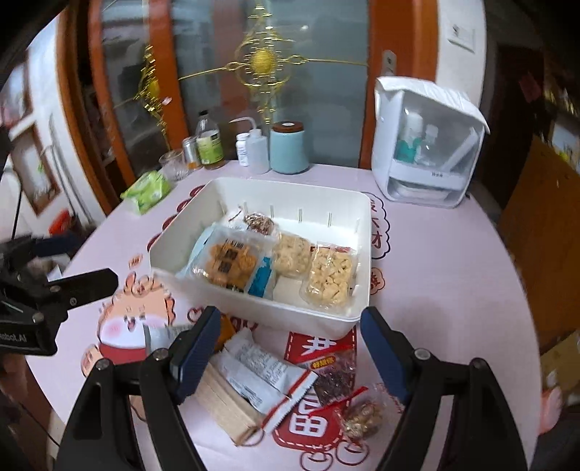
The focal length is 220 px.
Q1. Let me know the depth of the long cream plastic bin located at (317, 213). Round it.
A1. The long cream plastic bin located at (317, 213) sits about 41 centimetres away.

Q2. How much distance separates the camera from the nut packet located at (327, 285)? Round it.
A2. The camera is 29 centimetres from the nut packet located at (327, 285).

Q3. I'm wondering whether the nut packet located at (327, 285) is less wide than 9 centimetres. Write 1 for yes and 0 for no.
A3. 1

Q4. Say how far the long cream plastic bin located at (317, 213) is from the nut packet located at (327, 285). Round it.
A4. Around 17 centimetres.

